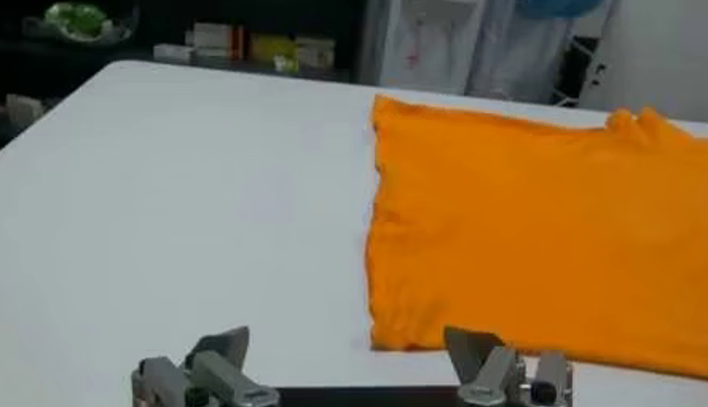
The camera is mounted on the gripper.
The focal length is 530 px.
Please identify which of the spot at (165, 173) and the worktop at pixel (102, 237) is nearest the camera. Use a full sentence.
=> When the spot at (165, 173) and the worktop at pixel (102, 237) are compared by distance to the camera, the closer is the worktop at pixel (102, 237).
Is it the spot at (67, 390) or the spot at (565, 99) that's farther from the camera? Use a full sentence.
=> Given the spot at (67, 390) and the spot at (565, 99), the farther one from the lens is the spot at (565, 99).
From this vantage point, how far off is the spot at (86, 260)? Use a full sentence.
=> Along the camera's viewing axis, the spot at (86, 260) is 36.8 centimeters out.
